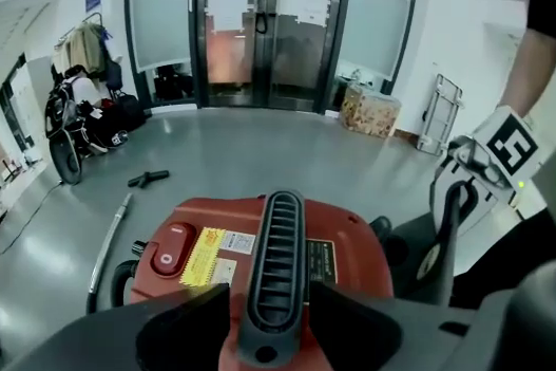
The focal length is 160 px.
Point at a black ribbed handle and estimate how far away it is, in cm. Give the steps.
Position in the image: (271, 260)
Edge pixels: (250, 275), (305, 282)
Apparent span = sqrt((305 - 250)^2 + (282 - 275)^2) = 55 px
Physical span: about 3.2 cm
Depth = focal length * physical span / apparent span = 160 * 3.2 / 55 = 9.3 cm
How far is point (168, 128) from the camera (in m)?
1.406
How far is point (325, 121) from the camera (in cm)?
179.7
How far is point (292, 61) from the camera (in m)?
1.537
